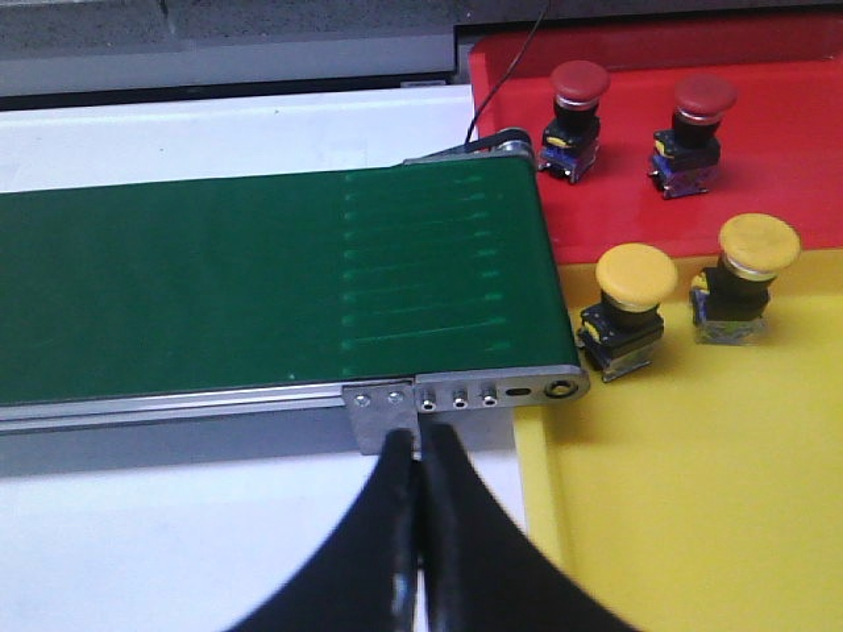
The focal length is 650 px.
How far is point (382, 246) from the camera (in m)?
0.348
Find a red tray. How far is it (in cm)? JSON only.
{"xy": [780, 137], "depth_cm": 48.4}
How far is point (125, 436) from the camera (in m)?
0.365
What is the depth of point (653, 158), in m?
0.443
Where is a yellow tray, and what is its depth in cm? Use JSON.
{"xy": [682, 487], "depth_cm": 32.6}
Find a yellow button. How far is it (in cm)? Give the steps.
Pixel: (636, 273)
Opposite edges: (611, 249), (662, 300)
Size in the image = √((662 - 611)² + (300 - 249)²) = 72 px
Real size ≈ 3.6 cm
Distance = focal length × real size / size in the image = 650 × 3.6 / 72 = 32.5 cm
